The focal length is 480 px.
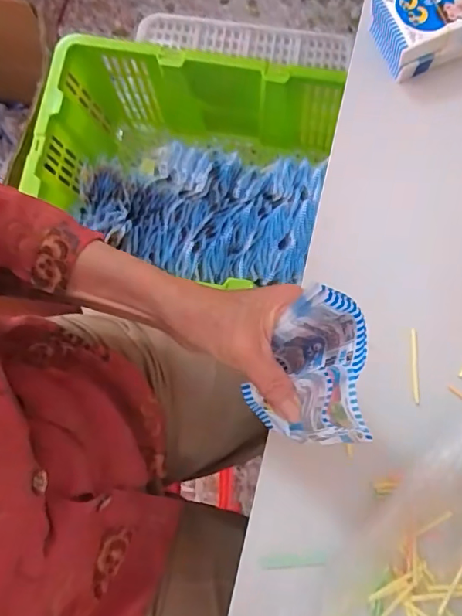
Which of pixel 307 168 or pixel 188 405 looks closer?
pixel 188 405

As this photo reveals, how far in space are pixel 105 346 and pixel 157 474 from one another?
0.455ft

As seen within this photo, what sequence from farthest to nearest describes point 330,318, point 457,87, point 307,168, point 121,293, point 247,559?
1. point 307,168
2. point 457,87
3. point 247,559
4. point 121,293
5. point 330,318

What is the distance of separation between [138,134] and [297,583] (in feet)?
2.452

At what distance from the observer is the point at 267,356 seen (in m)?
0.311

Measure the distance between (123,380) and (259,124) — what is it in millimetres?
502

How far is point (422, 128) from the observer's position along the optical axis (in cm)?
47.3

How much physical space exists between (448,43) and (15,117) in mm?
929

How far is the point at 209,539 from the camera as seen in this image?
52.0 cm

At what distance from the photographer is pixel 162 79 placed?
29.58 inches

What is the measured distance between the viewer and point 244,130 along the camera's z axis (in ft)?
2.652

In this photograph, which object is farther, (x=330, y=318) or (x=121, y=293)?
(x=121, y=293)

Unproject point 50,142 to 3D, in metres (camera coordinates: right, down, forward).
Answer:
(-0.243, -0.232, 0.728)

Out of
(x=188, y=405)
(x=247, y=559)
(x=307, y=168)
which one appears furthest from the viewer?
(x=307, y=168)

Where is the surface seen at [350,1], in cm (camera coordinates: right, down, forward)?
(31.0, -77.3, 118.8)

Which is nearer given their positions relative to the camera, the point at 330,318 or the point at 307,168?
the point at 330,318

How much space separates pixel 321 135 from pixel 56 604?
0.710m

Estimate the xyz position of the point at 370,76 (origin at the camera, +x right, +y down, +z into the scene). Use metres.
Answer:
(0.144, -0.233, 0.471)

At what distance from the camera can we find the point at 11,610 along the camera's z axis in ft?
0.979

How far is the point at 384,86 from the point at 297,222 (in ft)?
0.895

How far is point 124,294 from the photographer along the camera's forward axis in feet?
1.165

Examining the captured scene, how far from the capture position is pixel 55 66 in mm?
712

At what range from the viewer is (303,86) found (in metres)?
0.698
